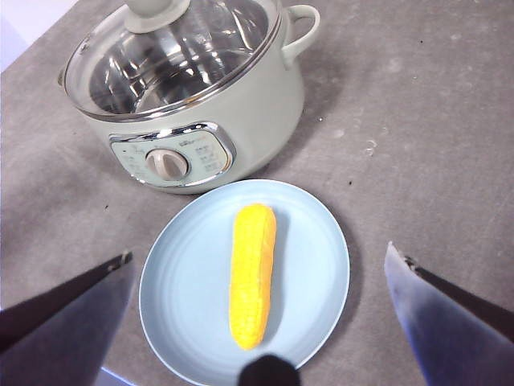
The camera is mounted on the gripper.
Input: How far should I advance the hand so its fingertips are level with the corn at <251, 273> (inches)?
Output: 6.0in ahead.
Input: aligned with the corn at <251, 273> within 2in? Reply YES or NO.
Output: NO
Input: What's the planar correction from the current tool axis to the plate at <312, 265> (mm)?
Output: To center the plate at <312, 265> on the tool axis, the gripper moves 46mm to the right and 114mm down.
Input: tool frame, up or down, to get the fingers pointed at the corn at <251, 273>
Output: In the tool frame, pointing straight at the corn at <251, 273> requires the gripper to move down.
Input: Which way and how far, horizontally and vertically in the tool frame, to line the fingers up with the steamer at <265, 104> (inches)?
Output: It's 0.1in to the right and 0.9in up in the gripper's frame.
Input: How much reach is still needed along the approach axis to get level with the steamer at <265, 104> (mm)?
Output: Roughly 244mm ahead of the tips.
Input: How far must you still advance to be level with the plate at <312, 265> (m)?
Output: Something like 0.174m.
